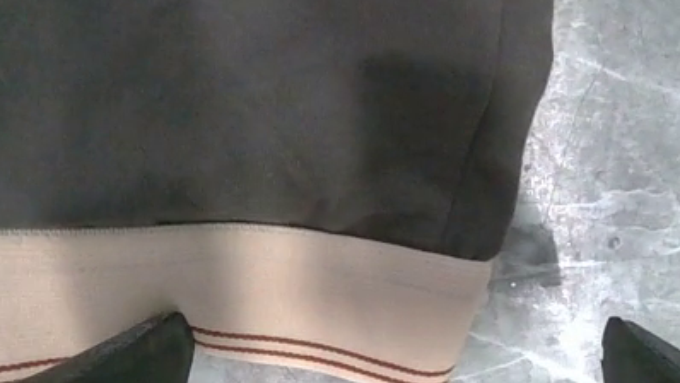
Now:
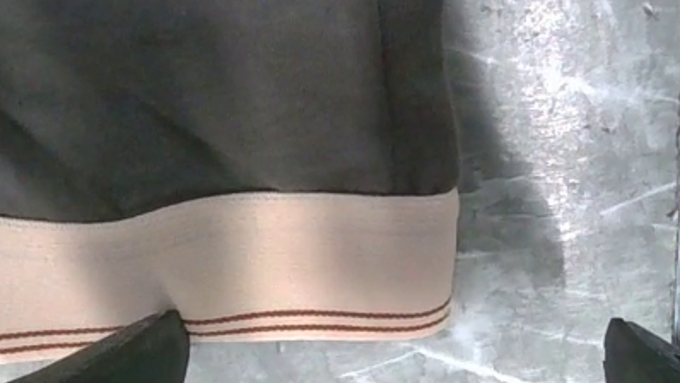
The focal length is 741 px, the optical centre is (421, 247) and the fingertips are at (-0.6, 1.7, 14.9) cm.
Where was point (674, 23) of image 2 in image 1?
out of view
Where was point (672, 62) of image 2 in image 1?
out of view
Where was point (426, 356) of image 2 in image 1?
[532, 363]
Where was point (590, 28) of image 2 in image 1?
out of view
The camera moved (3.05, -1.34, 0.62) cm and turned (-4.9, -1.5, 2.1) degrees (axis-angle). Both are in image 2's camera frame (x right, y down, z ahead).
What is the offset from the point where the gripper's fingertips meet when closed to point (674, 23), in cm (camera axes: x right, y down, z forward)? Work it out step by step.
Same point in image 1: out of view, so can't triangulate
Depth ≈ 14.2 cm
Right of the camera = (x − centre x) × depth ÷ focal length = (674 − 421) × 14.2 ÷ 741 = 4.8 cm
Down from the camera = (y − centre y) × depth ÷ focal length = (23 − 247) × 14.2 ÷ 741 = -4.3 cm
Offset = (right, down, depth) − fingertips = (4.8, -4.3, 14.2) − (-0.6, 1.7, 14.9) = (5.4, -6.0, -0.7) cm
Between the fingers? no
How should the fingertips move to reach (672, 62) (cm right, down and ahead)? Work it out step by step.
Same point in image 1: out of view, so can't triangulate
Depth ≈ 14.6 cm
Right of the camera = (x − centre x) × depth ÷ focal length = (672 − 421) × 14.6 ÷ 741 = 4.9 cm
Down from the camera = (y − centre y) × depth ÷ focal length = (62 − 247) × 14.6 ÷ 741 = -3.6 cm
Offset = (right, down, depth) − fingertips = (4.9, -3.6, 14.6) − (-0.6, 1.7, 14.9) = (5.5, -5.3, -0.3) cm
Between the fingers? no
